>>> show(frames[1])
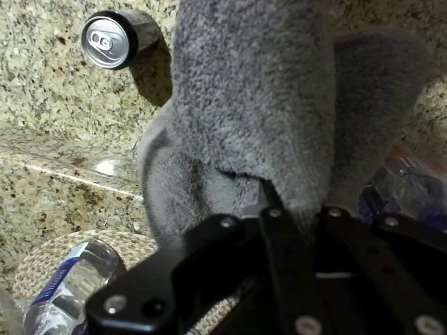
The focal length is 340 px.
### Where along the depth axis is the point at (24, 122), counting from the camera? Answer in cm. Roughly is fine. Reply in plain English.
That's 56cm.

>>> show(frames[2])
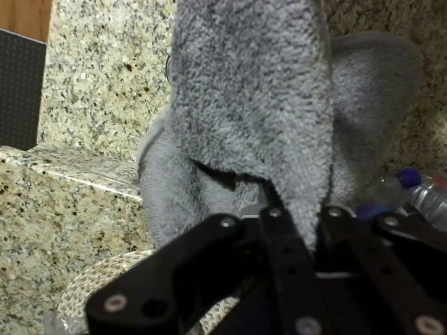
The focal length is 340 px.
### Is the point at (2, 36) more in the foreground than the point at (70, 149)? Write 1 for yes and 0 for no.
0

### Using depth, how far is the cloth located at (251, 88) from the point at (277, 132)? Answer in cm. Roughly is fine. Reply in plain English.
approx 2cm

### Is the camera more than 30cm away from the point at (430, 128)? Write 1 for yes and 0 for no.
1

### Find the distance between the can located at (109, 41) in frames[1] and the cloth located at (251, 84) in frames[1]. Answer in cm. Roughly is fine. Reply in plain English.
It comes to 29cm.

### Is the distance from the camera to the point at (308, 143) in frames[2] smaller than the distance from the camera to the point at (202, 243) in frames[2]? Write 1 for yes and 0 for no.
0

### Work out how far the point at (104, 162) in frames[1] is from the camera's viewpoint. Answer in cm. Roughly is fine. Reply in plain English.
The depth is 54cm.

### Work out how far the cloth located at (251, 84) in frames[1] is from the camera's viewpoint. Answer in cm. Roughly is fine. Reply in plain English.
Maybe 14cm.

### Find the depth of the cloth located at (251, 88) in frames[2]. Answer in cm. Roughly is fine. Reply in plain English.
Somewhere near 14cm.

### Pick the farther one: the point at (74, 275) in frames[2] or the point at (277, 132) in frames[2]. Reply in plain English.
The point at (74, 275) in frames[2] is further.

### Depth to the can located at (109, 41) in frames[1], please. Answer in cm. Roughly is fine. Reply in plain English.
That's 38cm.

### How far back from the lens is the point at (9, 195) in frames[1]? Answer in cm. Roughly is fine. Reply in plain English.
Its depth is about 49cm.

